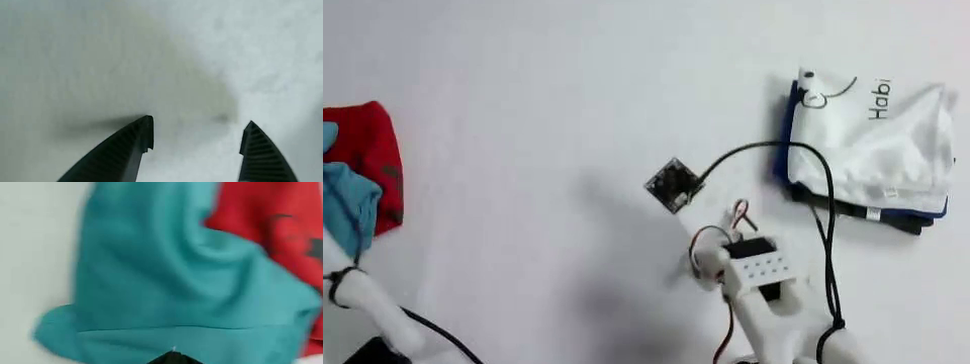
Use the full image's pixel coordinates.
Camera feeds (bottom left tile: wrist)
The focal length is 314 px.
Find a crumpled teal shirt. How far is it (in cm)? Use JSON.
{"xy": [178, 283], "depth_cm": 19.4}
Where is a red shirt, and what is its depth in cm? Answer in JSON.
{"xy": [274, 220], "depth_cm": 19.3}
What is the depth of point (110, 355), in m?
0.218
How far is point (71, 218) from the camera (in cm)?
23.6
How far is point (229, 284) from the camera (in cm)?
19.2
